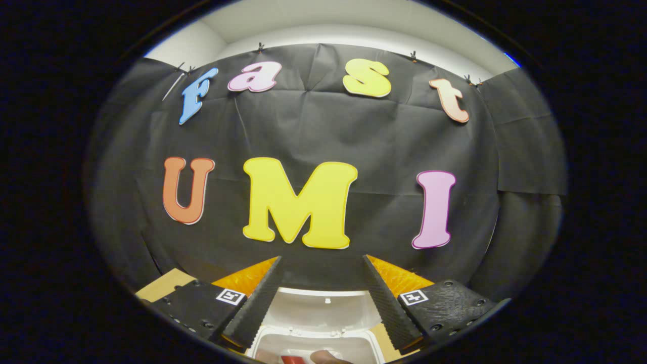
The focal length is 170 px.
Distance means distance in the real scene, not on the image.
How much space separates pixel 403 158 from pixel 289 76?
549 millimetres

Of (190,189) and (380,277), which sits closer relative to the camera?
(380,277)

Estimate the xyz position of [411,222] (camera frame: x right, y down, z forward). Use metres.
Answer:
(0.269, 0.122, 0.449)

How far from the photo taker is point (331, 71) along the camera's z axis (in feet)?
1.55

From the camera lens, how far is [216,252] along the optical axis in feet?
1.46

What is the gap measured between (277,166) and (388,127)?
380 millimetres

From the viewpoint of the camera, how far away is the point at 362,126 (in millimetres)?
474

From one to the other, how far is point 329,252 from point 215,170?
1.606ft

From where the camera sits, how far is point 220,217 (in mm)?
454

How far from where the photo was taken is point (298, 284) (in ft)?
1.50

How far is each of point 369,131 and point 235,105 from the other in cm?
50.0

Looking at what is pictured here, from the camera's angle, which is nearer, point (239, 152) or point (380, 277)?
point (380, 277)

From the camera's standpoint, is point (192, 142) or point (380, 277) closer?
point (380, 277)

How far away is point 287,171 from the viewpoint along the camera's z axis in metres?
0.46

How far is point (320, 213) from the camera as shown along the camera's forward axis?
0.46 meters

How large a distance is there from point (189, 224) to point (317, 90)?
0.74 meters

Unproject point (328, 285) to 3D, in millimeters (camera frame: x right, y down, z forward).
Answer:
(11, 373, 459)

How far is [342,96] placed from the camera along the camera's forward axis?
1.558ft

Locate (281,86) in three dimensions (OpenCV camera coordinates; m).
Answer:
(-0.166, -0.433, 0.474)

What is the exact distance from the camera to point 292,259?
0.46m

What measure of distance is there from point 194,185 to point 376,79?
0.83 metres
